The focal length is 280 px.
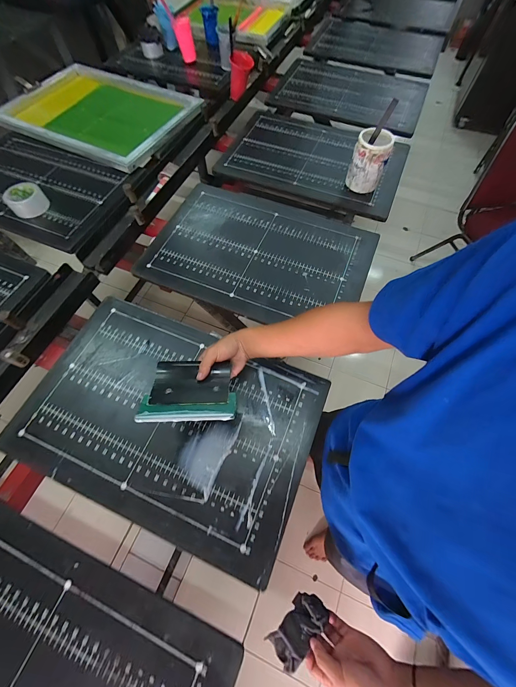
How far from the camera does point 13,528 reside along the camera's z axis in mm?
512

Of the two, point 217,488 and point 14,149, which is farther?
point 14,149

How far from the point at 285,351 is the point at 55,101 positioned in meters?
1.524

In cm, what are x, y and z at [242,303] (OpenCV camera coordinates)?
(-4.1, -10.4, 71.7)

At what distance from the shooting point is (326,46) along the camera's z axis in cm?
150.0

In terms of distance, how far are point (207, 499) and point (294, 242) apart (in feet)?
2.265

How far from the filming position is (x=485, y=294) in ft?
0.751

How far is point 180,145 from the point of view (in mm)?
1091

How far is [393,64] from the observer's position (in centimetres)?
132.8

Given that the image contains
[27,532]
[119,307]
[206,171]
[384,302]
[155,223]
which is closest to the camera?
[384,302]

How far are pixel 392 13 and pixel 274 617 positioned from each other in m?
3.145

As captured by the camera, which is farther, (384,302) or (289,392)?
(289,392)

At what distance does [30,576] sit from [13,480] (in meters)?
0.215

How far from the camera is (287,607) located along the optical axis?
3.705 ft

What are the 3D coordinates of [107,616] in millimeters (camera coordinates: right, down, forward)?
(-246, 448, 453)

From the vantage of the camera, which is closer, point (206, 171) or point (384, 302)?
point (384, 302)

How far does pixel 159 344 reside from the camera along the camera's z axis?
2.177ft

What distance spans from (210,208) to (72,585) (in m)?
0.945

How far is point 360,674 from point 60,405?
2.272 ft

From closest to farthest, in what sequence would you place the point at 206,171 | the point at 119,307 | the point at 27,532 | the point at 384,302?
the point at 384,302 < the point at 27,532 < the point at 119,307 < the point at 206,171

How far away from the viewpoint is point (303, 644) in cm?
42.4

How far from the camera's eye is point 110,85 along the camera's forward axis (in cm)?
117.5

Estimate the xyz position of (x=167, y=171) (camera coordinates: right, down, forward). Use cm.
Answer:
(-29.7, -56.8, 91.2)
